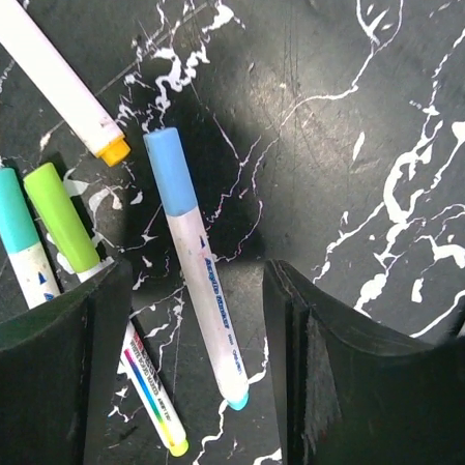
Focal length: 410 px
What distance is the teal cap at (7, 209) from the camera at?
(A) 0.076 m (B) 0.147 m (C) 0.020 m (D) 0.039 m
B
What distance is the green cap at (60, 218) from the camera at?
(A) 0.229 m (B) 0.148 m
B
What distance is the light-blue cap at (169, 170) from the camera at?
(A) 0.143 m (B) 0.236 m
A
